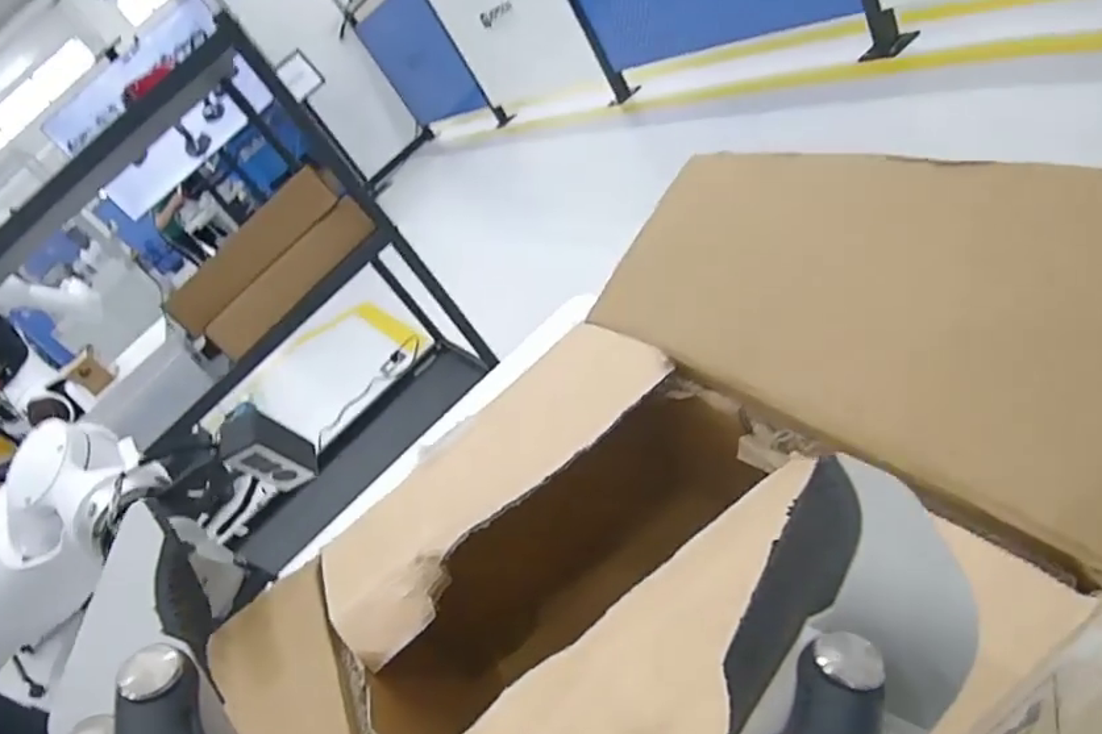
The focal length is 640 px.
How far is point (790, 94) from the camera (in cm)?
215.9
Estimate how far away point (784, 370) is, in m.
0.272
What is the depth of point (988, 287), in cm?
21.9
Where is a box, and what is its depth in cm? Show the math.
Pixel: (302, 200)
Edge pixels: (178, 322), (327, 177)
Apparent span = sqrt((327 - 178)^2 + (322 - 177)^2) = 208 px
Real span ≈ 29.2 cm
Depth = focal length * real span / apparent span = 640 * 29.2 / 208 = 89.8 cm
